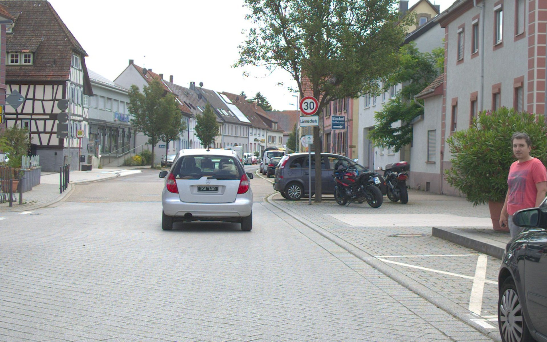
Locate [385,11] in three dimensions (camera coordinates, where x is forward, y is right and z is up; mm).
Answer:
(29751, 3481, 4734)

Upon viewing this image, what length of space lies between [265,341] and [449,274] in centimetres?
458

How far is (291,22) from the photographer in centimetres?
3069

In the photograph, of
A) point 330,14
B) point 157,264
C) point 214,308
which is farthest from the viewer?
point 330,14

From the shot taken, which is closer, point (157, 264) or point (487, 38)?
point (157, 264)

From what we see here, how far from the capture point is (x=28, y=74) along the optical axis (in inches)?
2746

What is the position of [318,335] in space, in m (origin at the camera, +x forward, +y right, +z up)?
(8.02, 0.38, -1.37)

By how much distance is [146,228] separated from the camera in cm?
1889

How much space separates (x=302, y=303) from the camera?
979cm

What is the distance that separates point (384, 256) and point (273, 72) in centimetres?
1810

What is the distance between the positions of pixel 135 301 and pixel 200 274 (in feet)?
7.14

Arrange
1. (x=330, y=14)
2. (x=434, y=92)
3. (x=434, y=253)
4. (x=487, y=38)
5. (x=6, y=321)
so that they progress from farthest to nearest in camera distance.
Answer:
(x=434, y=92) → (x=487, y=38) → (x=330, y=14) → (x=434, y=253) → (x=6, y=321)

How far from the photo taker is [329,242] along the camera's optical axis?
54.3ft

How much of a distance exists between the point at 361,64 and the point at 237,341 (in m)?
21.0

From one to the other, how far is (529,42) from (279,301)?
20.8 meters

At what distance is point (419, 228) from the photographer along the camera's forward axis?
19464 millimetres

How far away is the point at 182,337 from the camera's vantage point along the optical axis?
7982 mm

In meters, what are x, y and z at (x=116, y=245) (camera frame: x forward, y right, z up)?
(15.32, -2.43, -1.21)

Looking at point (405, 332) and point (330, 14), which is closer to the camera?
point (405, 332)

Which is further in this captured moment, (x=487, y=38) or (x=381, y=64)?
(x=487, y=38)

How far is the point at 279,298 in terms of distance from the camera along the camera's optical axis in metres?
10.1

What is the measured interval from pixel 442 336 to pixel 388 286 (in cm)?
306

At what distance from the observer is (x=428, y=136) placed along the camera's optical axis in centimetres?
4457
